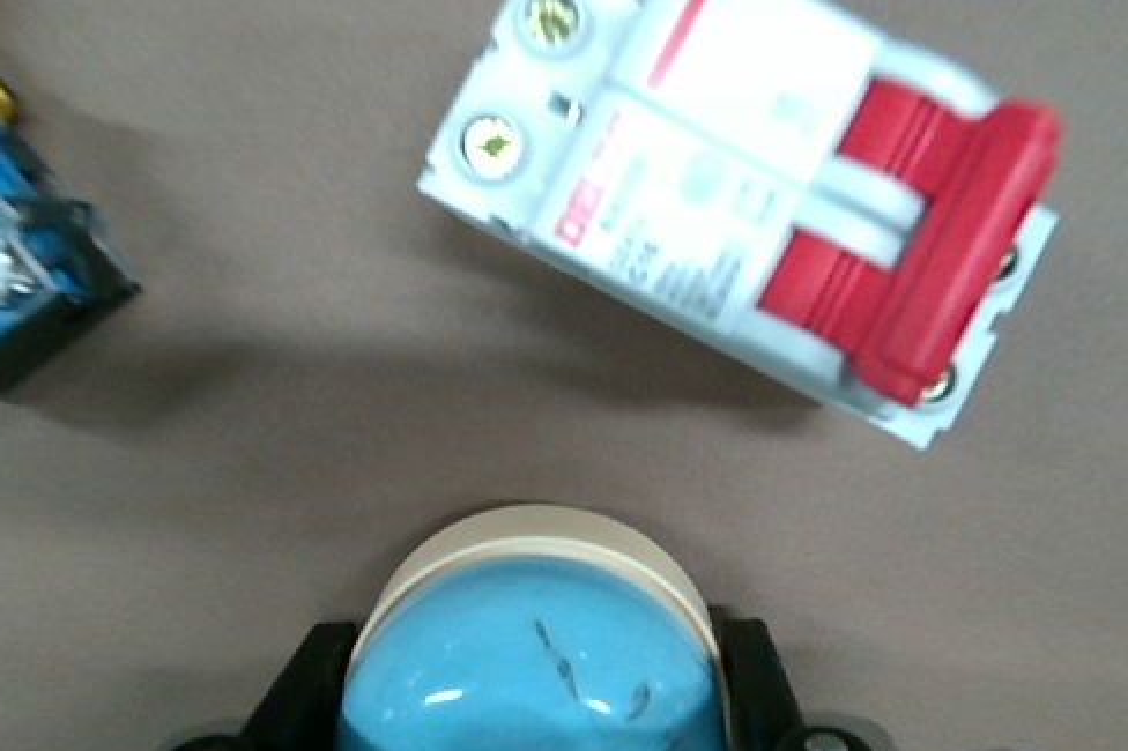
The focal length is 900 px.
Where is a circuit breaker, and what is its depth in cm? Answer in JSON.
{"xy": [780, 179], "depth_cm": 9.0}
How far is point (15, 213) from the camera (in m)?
0.127
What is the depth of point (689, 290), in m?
0.091
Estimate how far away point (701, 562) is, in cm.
15.8
